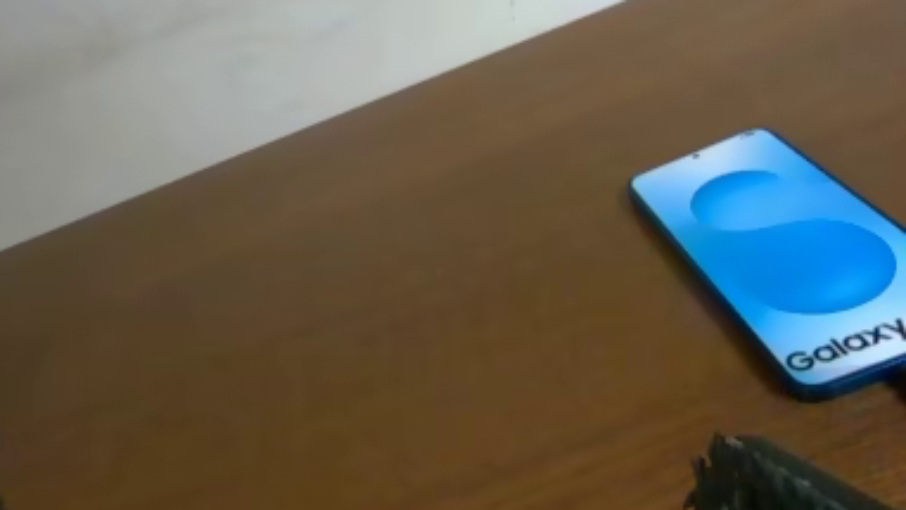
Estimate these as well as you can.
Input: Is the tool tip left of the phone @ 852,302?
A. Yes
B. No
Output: A. Yes
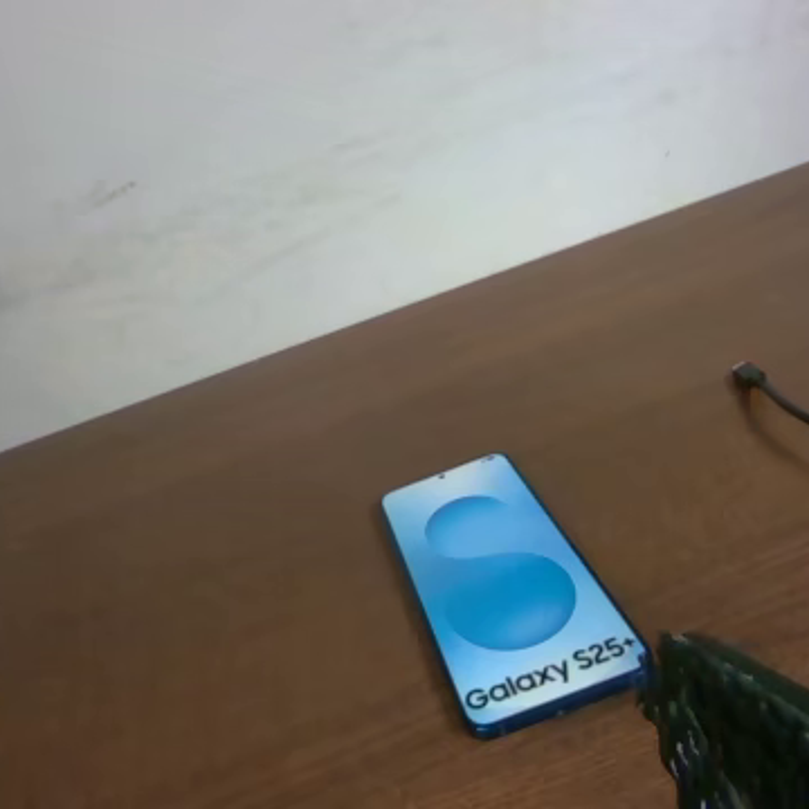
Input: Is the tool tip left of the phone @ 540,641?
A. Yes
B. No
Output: A. Yes
